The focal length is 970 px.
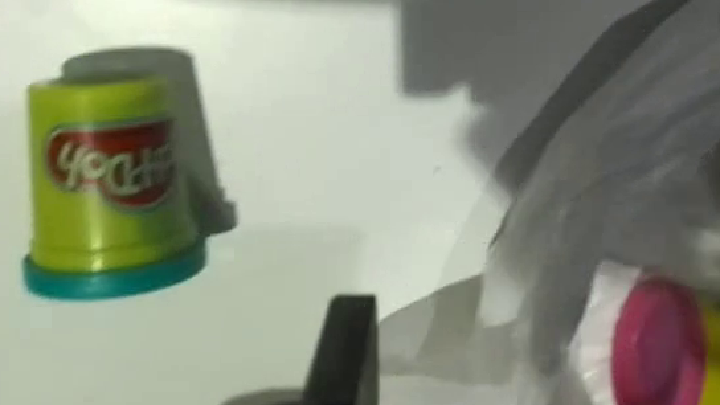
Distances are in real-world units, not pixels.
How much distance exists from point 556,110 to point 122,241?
13.5 cm

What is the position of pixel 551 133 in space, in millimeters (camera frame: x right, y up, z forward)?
(61, 22, 302)

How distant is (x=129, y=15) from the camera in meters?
0.292

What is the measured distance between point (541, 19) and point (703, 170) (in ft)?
0.218

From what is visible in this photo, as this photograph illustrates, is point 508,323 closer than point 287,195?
Yes

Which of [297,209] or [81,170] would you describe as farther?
[297,209]

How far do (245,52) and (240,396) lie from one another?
12.1 centimetres

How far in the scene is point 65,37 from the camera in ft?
0.968

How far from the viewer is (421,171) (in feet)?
1.012

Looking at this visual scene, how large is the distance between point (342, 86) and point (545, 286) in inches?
3.44

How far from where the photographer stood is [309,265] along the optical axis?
1.054 feet

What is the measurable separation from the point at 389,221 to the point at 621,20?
0.317ft

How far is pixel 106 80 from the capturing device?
0.892 ft

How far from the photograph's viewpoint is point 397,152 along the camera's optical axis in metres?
0.306

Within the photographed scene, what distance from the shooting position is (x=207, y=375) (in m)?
0.337

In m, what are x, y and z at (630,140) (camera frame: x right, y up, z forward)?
(0.073, 0.017, 0.255)

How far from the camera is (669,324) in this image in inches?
11.31

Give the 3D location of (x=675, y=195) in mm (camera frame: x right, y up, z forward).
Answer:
(97, 2, 290)

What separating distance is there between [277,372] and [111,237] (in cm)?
9.5

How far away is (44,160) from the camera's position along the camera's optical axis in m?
0.266

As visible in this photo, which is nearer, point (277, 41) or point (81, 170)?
point (81, 170)
